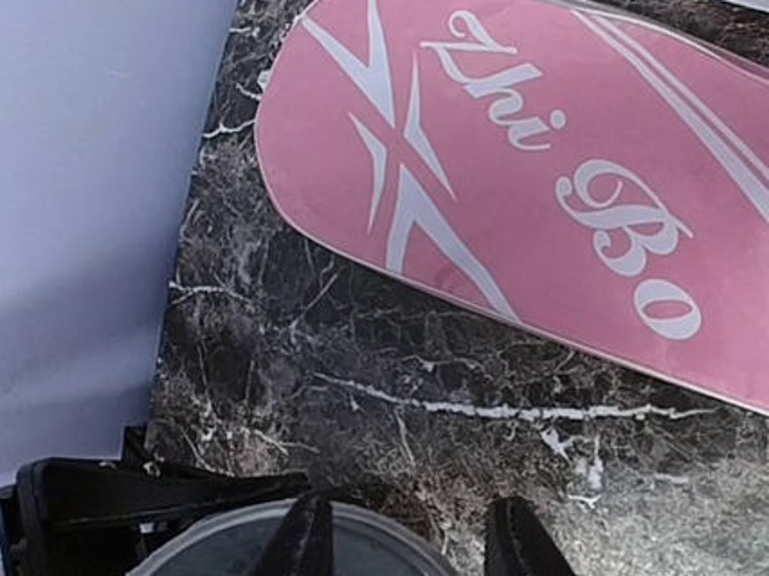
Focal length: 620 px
Would the horizontal pixel coordinate of the centre be larger than that of the pink cover seen at 550,161? no
Dragging the pink cover seen at 550,161 to the right in the image: toward the centre or away from the centre? away from the centre
